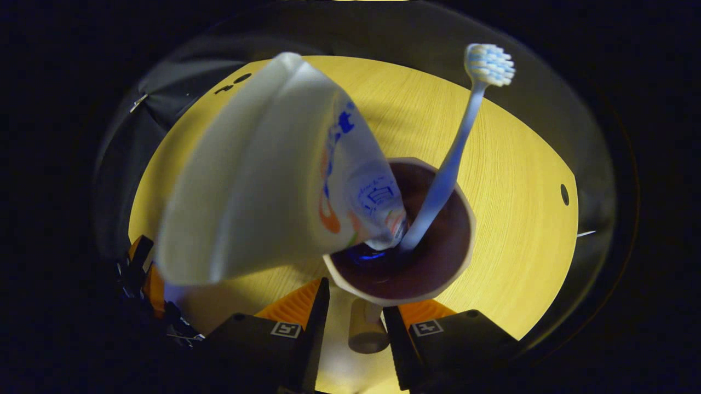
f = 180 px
Operator: Can you tell if the surface at x=494, y=241 is closer to the camera than the surface at x=351, y=70?
Robot: Yes.
Operator: Depth estimate for the surface at x=476, y=283, please.
Robot: 139mm.
Operator: I need to know which of the surface at x=280, y=296 and the surface at x=452, y=169 is farther from the camera.
Robot: The surface at x=280, y=296.
Operator: how far away is the surface at x=437, y=125 from the camera in this shot
Robot: 203mm.
